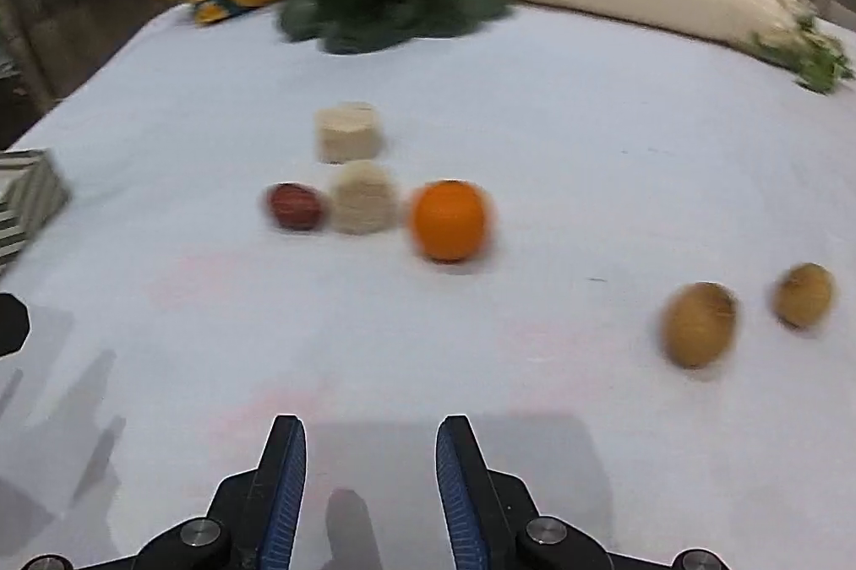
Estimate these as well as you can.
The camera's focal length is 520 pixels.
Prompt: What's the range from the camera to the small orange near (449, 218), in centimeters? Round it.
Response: Approx. 19 centimeters.

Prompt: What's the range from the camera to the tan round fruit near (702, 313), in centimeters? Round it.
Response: Approx. 14 centimeters.

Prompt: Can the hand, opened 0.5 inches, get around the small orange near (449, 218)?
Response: No.

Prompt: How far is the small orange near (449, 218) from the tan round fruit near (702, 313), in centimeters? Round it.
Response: Approx. 10 centimeters.

